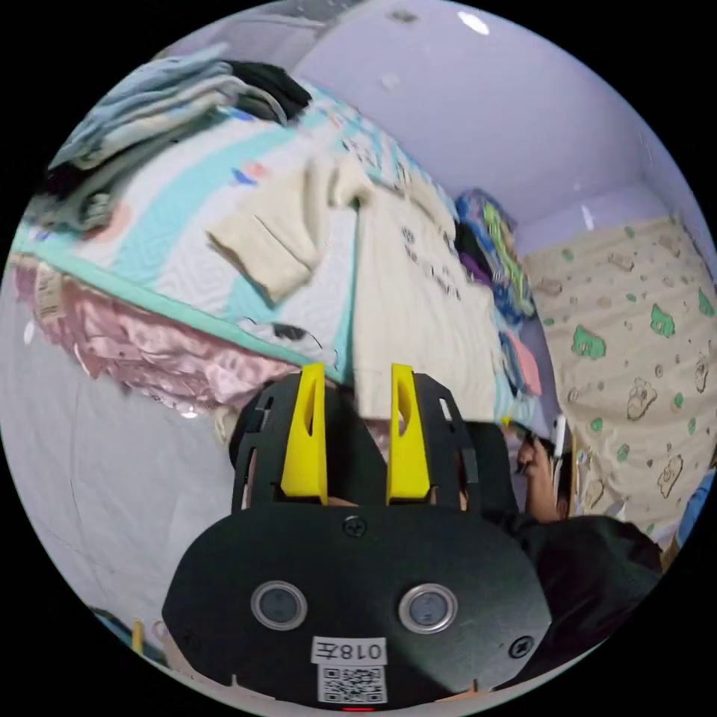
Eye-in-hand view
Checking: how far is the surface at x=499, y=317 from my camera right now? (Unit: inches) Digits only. 55.6
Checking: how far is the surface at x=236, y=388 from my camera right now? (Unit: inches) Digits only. 14.5
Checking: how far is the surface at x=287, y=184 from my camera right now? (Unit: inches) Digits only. 13.7
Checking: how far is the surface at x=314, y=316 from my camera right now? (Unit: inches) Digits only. 13.8
